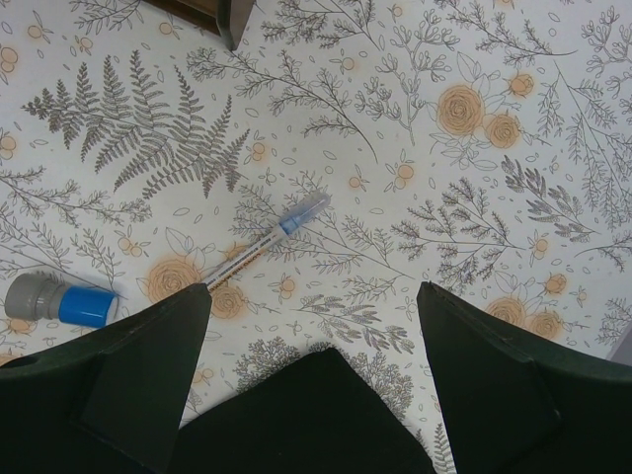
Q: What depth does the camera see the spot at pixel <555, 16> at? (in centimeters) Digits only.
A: 30.7
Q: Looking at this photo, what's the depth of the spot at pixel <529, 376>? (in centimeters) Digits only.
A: 7.1
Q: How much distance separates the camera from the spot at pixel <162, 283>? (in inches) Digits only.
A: 11.8
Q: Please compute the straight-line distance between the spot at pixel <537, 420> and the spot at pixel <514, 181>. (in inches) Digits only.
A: 11.6
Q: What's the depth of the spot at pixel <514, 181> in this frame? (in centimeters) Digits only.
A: 32.2
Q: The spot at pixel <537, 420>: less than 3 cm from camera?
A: no
